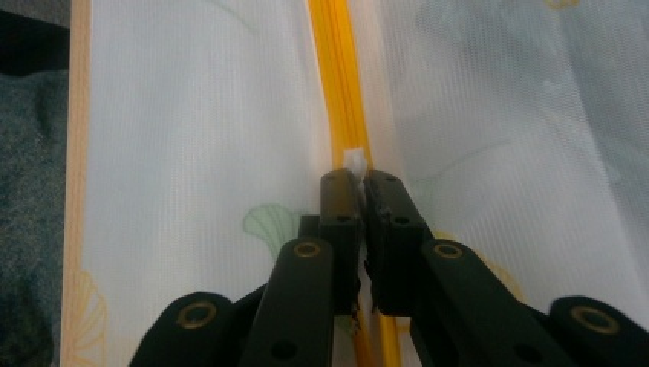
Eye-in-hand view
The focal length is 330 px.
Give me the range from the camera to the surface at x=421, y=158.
10.9 centimetres

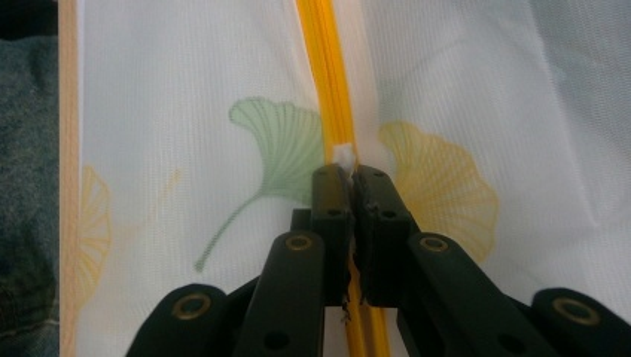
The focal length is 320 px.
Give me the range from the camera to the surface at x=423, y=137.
10.0 centimetres

